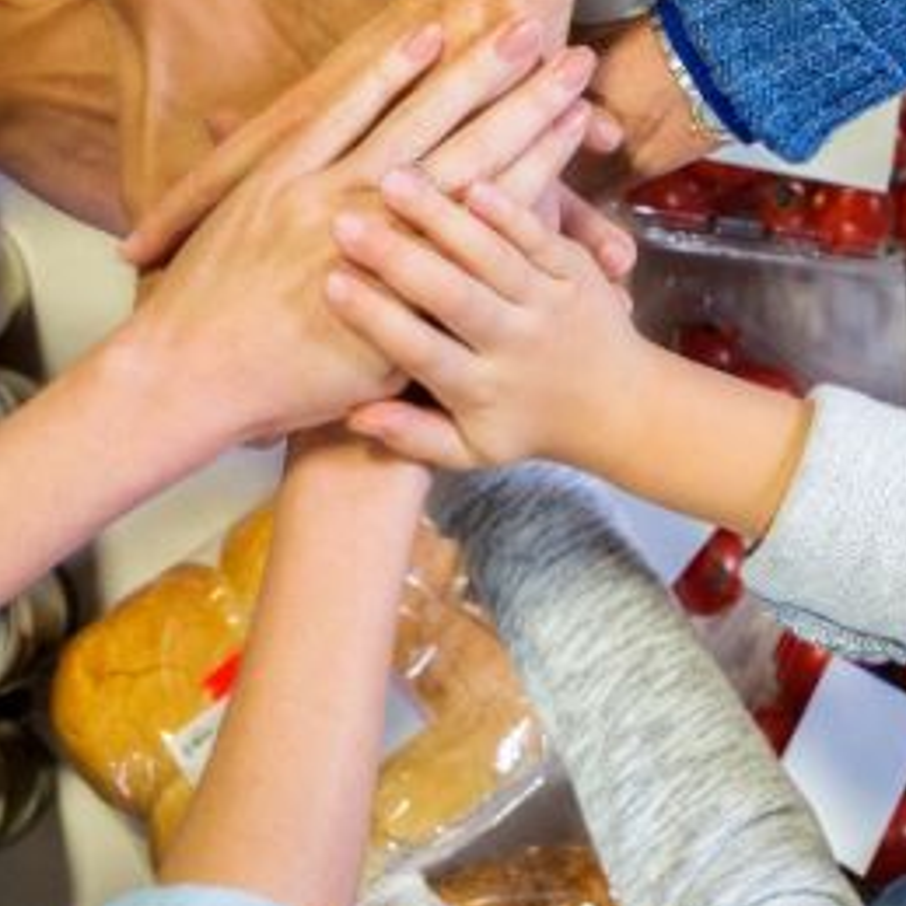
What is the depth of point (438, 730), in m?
0.950
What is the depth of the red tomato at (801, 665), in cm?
95.6
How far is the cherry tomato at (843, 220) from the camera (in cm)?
96.5
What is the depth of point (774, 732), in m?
0.956
